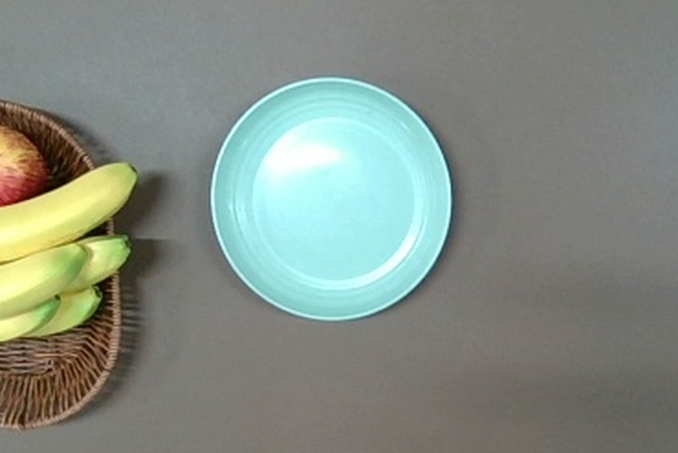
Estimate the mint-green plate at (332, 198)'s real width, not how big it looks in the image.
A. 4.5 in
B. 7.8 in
B
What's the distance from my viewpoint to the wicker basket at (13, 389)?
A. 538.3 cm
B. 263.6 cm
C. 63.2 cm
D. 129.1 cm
C
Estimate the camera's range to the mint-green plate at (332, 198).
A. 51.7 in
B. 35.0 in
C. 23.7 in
C
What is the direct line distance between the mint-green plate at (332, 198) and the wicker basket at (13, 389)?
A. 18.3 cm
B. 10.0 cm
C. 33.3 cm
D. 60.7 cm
C
